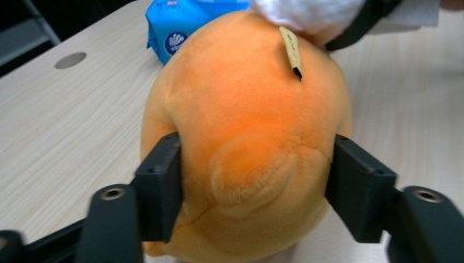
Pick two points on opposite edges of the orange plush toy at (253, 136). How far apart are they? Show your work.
Actual span ~ 7.6 cm
Edges: (142, 136), (334, 136)
Apparent span = 334 - 142 = 192 px
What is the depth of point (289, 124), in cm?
7.5
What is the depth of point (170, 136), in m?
0.088
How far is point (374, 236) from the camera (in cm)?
7.3
